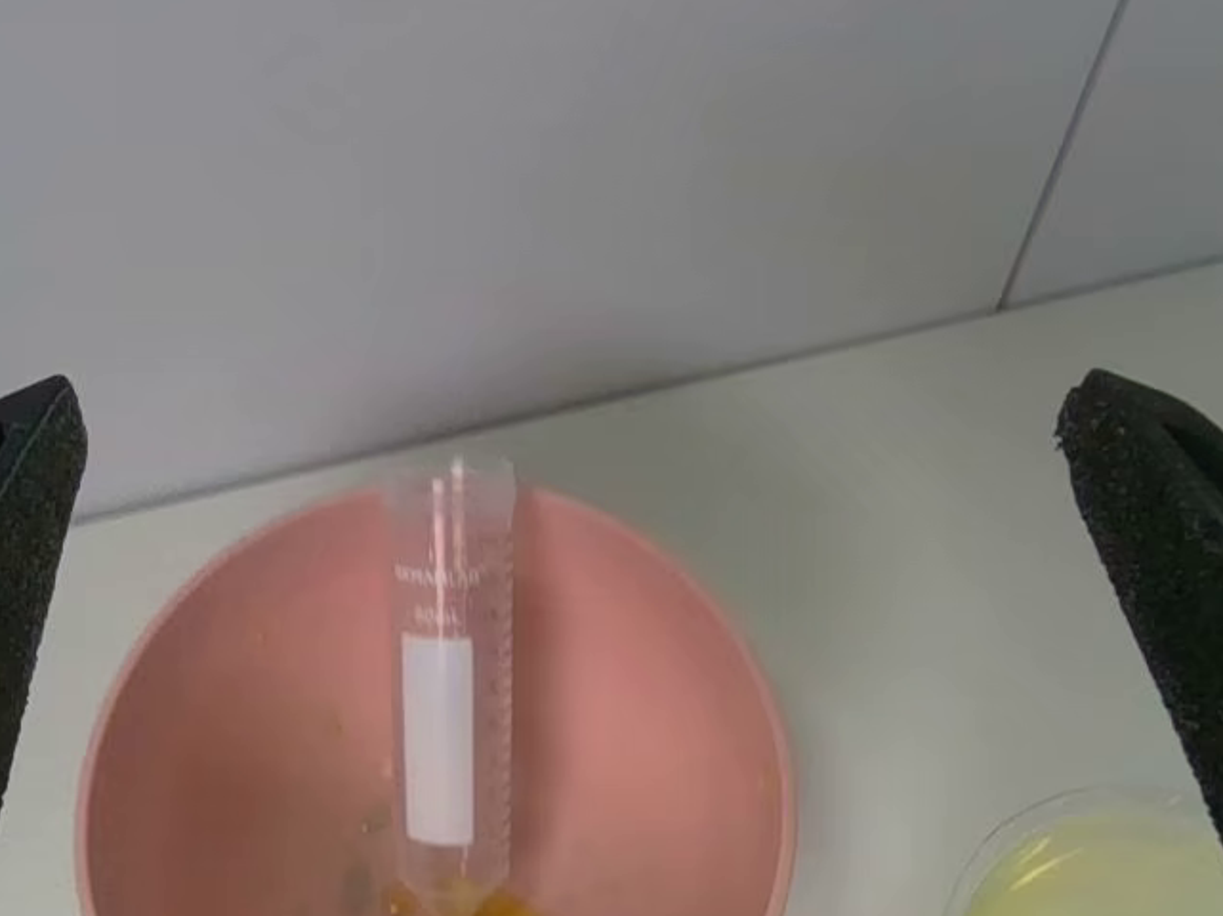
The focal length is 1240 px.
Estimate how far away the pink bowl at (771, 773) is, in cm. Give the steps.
Physical span ≈ 14.7 cm
Opposite edges: (81, 800), (790, 800)
Span in pixels = 790 − 81 = 709 px
Depth = focal length × physical span / span in pixels = 1240 × 14.7 / 709 = 25.7 cm
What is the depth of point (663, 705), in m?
0.290
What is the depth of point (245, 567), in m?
0.293
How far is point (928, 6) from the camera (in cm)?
30.4
